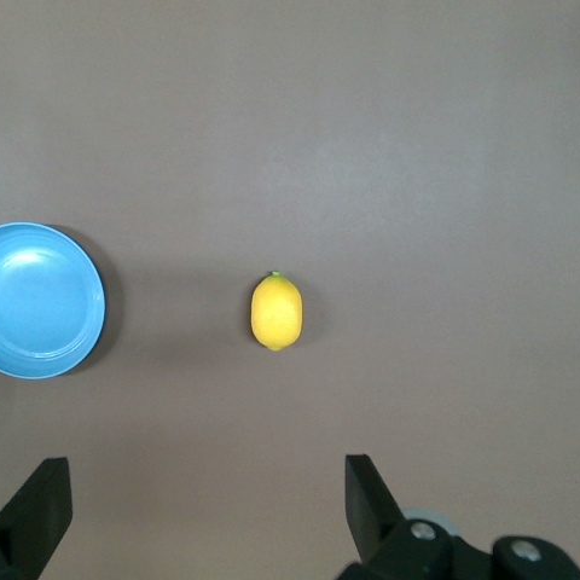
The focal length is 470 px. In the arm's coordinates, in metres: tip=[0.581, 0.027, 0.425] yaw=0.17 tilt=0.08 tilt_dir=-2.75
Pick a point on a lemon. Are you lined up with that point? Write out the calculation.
Lemon: at (276, 307)
Where the gripper would land: (252, 298)
Offset right in the image ≈ 0.027 m
Offset up in the image ≈ -0.007 m
Image right, in the arm's axes = (cos(yaw), sin(yaw)) = (cos(0.17), sin(0.17)) = (0.986, 0.169)
Image up, in the arm's axes = (-sin(yaw), cos(yaw)) = (-0.169, 0.986)
Move = offset right * image right + offset up * image up = 0.027 * (0.986, 0.169) + (-0.007) * (-0.169, 0.986) = (0.028, -0.002) m
Target = tip + move = (0.581, 0.027) + (0.028, -0.002) = (0.609, 0.025) m
Length of the move = sqrt(0.028^2 + (-0.002)^2) = 0.028 m
Lined up (within 0.02 m)? 0.028 >= 0.02, so no
